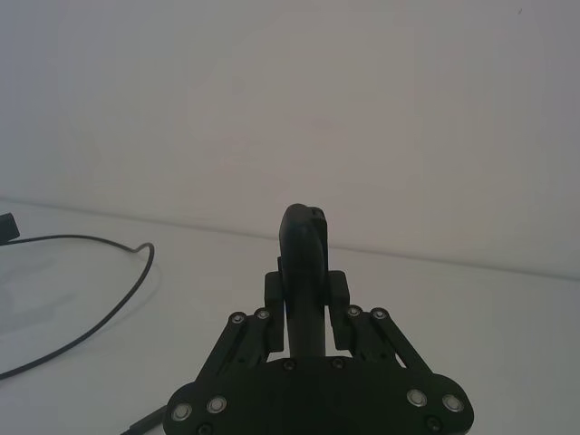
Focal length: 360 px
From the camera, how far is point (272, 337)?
5.8 inches
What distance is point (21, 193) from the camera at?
26.0 inches
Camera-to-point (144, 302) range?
14.3 inches
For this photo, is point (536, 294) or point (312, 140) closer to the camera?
point (536, 294)
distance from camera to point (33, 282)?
15.9 inches
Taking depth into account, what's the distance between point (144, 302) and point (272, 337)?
10.3 inches
